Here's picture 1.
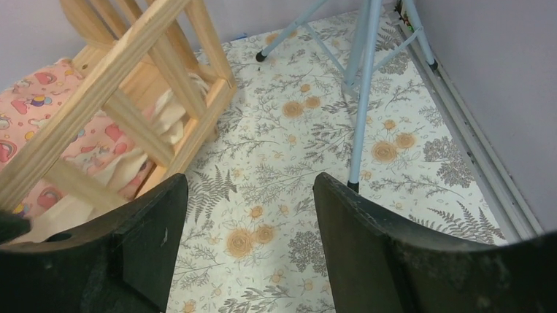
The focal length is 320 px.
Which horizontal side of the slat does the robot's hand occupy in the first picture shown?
Right.

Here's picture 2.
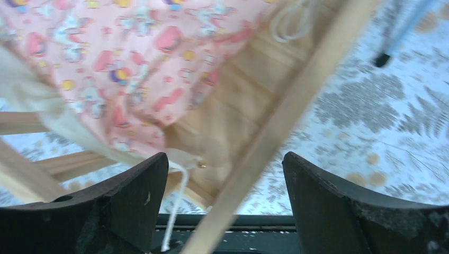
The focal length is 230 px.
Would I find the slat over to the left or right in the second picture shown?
Left.

